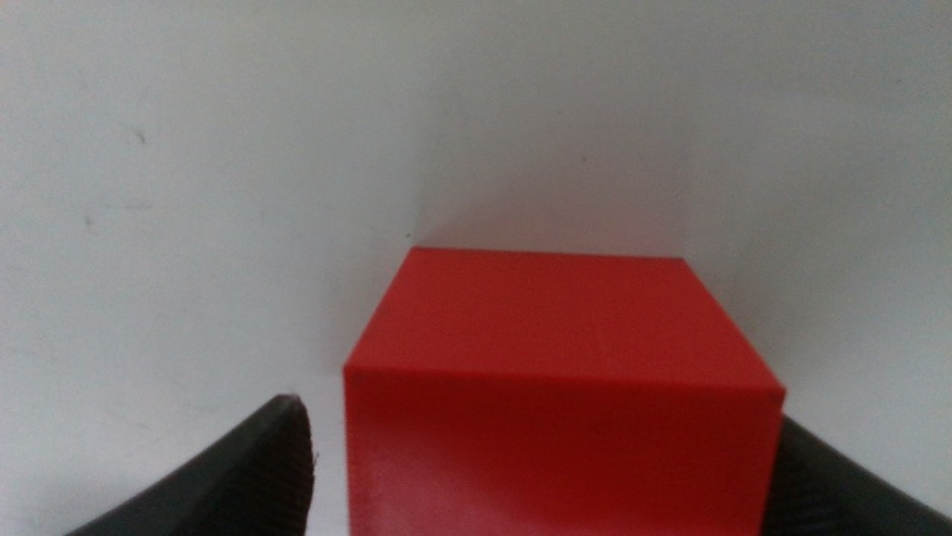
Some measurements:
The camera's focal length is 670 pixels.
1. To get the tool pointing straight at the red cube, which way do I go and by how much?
right: 0.005 meters; up: 0.024 meters
